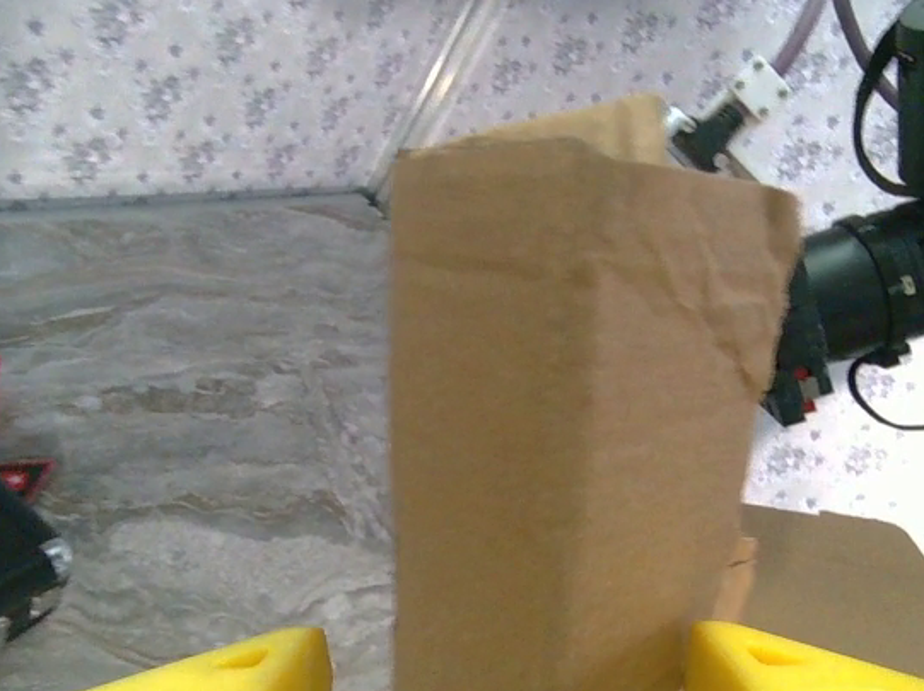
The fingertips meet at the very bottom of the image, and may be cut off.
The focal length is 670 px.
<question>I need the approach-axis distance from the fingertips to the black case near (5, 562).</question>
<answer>It's 17.7cm.</answer>
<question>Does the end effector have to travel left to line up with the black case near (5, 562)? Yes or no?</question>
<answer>yes</answer>
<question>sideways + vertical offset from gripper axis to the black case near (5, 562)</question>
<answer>Go 23.2cm to the left and 12.6cm down.</answer>
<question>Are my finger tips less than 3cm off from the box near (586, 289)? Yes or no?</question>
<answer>no</answer>
